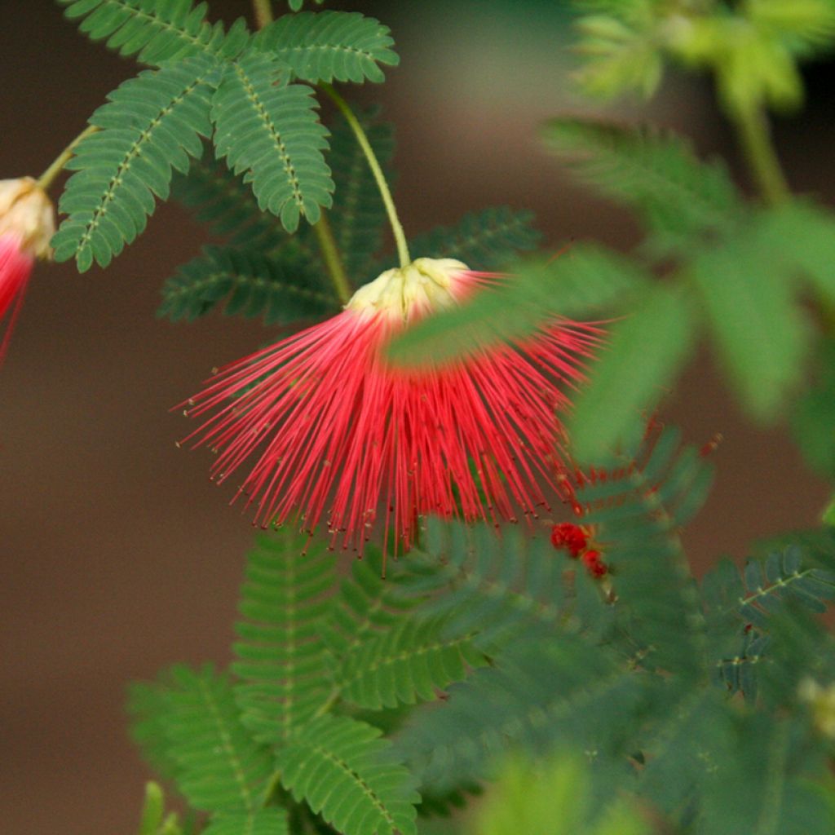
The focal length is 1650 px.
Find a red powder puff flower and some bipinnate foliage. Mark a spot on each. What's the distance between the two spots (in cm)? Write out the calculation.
Red powder puff flower: pixel (393, 415), depth ≈ 23.1 cm
Bipinnate foliage: pixel (133, 158), depth ≈ 24.3 cm
Difference across the image ≈ 5.4 cm
Depth difference = 24.3 - 23.1 = 1.2 cm
Total distance = √(difference across the image² + depth difference²) = √(5.4² + 1.2²) = 5.5 cm
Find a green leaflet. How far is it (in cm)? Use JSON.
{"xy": [522, 304], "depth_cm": 15.9}
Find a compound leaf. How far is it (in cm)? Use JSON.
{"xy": [274, 138], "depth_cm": 24.2}
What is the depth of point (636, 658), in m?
0.194
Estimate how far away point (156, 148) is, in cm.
24.5
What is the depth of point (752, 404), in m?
0.145
